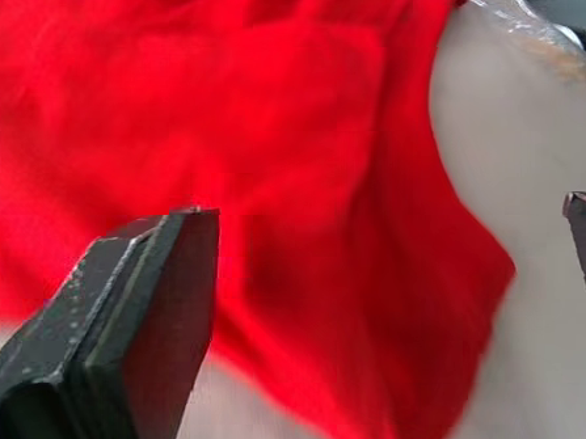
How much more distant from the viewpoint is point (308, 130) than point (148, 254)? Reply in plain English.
By about 7.3 centimeters.

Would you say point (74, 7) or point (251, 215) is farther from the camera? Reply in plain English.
Point (74, 7) sits farther back.

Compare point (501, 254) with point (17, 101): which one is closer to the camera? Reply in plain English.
The closer one is point (501, 254).

